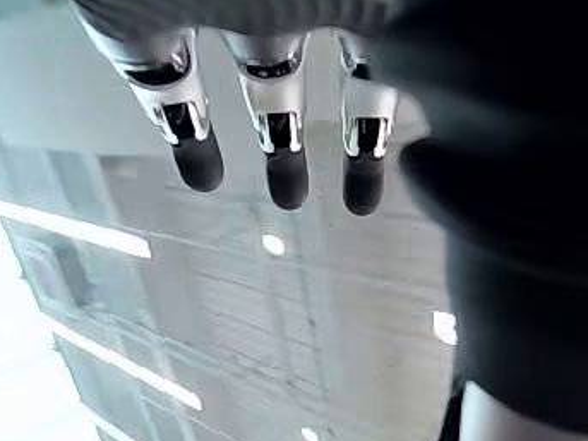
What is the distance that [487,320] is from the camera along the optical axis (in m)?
0.056

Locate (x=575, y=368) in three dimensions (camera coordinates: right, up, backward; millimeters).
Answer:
(31, -16, -53)

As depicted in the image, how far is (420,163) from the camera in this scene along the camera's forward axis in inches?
2.31

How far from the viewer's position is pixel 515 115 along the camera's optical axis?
48mm

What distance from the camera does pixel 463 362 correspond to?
6.6 cm

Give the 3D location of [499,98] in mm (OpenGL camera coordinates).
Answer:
(19, 11, -48)

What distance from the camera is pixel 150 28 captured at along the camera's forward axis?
0.251 ft

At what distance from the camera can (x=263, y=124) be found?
18.0 cm

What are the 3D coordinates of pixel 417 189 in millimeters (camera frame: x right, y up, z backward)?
(14, 3, -59)

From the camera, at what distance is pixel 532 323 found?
52mm

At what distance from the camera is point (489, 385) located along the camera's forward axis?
61 mm

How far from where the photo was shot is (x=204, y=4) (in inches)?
2.69
